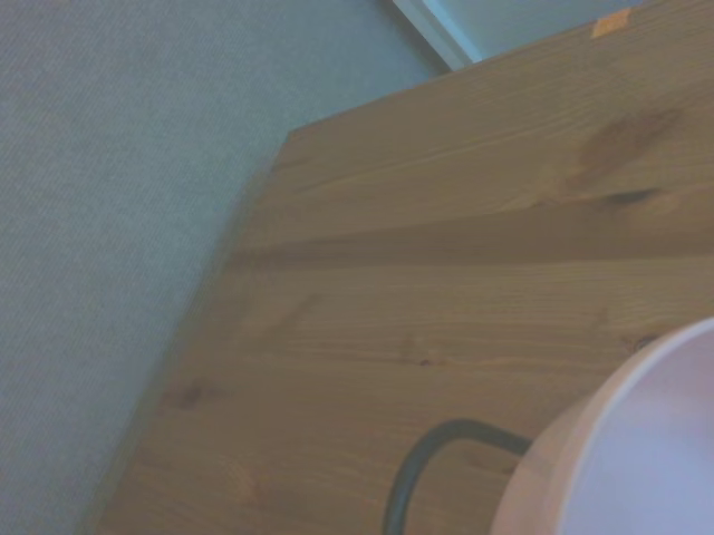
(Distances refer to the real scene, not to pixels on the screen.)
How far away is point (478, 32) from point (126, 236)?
51.3 cm

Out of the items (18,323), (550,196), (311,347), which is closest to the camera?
(550,196)

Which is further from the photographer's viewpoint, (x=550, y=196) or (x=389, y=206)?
(x=389, y=206)

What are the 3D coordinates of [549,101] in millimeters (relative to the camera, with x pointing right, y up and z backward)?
(112, 98, -398)

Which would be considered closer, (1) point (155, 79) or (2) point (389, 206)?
(2) point (389, 206)

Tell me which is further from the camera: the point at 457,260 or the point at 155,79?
the point at 155,79

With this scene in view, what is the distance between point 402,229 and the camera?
17.08 inches

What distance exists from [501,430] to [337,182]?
10.78 inches

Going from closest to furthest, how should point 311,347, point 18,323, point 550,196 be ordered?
point 550,196 < point 311,347 < point 18,323

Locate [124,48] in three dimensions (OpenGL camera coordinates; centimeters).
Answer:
(-21.1, 20.4, -63.3)

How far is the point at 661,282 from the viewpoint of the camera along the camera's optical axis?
0.29 m

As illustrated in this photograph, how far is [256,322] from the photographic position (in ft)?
1.64

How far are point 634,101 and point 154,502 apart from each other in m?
0.39

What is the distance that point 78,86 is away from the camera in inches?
23.72

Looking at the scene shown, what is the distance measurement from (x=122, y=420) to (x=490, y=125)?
0.41 meters

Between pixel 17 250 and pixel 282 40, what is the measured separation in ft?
1.21

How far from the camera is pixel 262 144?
2.406ft

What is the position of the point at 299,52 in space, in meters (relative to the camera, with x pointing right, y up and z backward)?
(-0.062, 0.247, -0.777)

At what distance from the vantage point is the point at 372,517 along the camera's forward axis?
328 mm

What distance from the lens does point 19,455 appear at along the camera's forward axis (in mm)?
549

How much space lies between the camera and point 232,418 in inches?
17.96

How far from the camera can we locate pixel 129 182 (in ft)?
2.06

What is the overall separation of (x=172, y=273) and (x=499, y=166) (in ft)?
1.20
